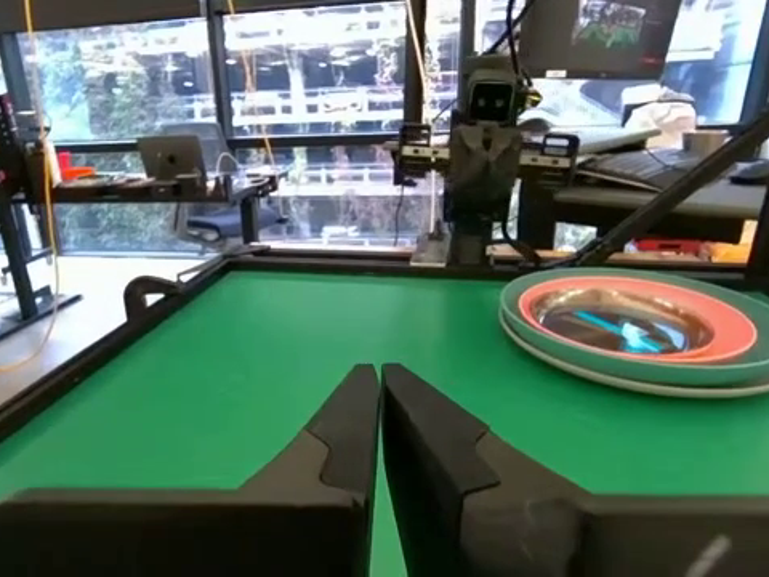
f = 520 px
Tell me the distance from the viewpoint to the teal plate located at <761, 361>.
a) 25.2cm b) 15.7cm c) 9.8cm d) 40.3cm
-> d) 40.3cm
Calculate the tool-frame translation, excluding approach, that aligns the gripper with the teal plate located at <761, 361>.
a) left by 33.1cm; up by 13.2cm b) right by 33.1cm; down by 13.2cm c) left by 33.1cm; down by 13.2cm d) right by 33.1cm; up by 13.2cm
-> b) right by 33.1cm; down by 13.2cm
